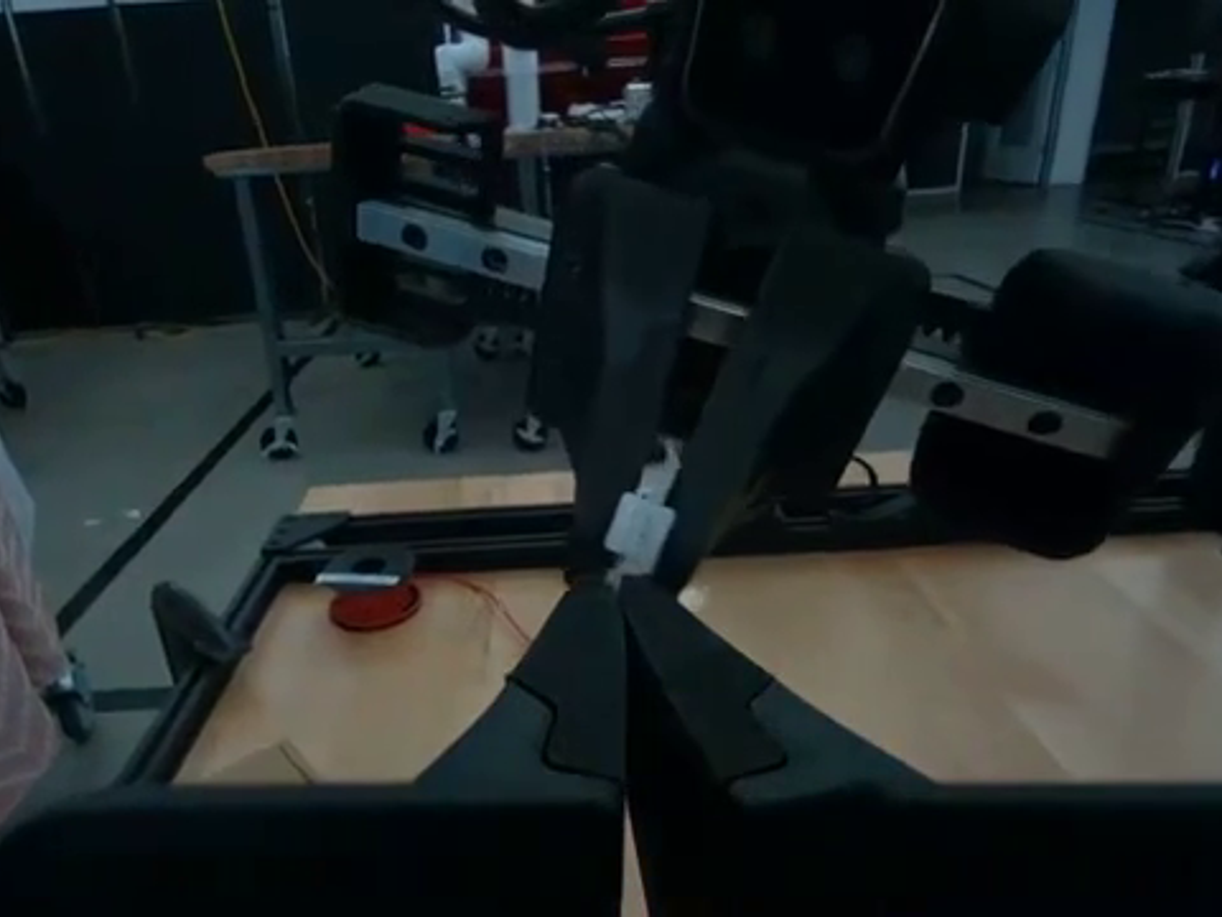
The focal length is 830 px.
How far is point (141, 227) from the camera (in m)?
4.113
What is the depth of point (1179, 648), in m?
0.493
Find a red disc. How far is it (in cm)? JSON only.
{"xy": [378, 610], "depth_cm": 57.2}
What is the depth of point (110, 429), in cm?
315.4
